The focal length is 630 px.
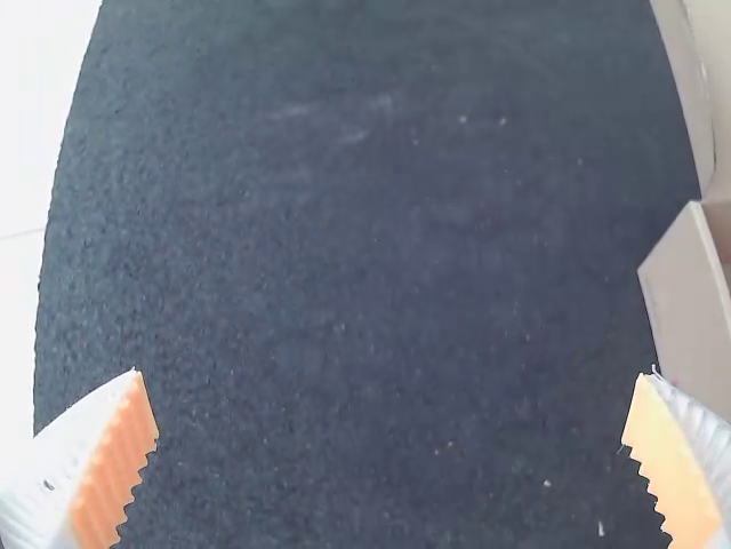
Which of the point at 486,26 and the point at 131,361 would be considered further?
the point at 486,26

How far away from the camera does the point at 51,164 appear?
0.388 metres

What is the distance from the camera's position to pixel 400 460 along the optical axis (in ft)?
1.032

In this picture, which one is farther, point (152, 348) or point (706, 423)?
point (152, 348)

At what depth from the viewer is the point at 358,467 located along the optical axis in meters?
0.313

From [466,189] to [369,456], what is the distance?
16.6 centimetres

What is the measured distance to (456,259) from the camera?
0.356 metres

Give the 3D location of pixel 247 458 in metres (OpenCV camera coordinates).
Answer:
(-0.077, 0.091, 0.315)

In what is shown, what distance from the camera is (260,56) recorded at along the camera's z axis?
1.366 feet

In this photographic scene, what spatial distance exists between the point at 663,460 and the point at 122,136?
1.302ft

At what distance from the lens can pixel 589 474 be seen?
1.015 ft

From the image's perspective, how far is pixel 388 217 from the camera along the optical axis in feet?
1.201

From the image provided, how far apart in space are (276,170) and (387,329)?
123 mm

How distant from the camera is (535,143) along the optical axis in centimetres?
38.6

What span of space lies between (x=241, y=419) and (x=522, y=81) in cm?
28.3

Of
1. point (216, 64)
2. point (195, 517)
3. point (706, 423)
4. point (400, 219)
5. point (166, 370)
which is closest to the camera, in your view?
point (706, 423)

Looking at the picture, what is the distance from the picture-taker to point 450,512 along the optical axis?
0.304 meters

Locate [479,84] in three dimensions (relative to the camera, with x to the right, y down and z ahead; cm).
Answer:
(5.8, -13.6, 40.4)

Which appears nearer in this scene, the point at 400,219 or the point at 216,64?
the point at 400,219

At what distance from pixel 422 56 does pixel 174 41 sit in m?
0.192

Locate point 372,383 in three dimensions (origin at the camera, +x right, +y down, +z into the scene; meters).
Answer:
(-0.011, 0.051, 0.330)

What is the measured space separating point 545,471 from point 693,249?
0.138 m

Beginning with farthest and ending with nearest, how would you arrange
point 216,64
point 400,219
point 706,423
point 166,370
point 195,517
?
point 216,64, point 400,219, point 166,370, point 195,517, point 706,423
